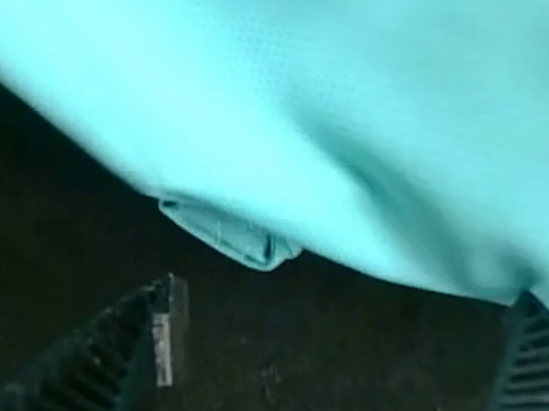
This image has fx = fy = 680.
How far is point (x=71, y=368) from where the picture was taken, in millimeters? ~102 mm
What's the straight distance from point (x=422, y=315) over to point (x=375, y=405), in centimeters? ~2.6 cm
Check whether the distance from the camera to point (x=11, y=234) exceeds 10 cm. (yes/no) Yes
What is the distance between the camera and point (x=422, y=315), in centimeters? ~17.1 cm
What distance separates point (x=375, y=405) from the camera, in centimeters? ~17.6 cm
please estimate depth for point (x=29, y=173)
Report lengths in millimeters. ~155 mm
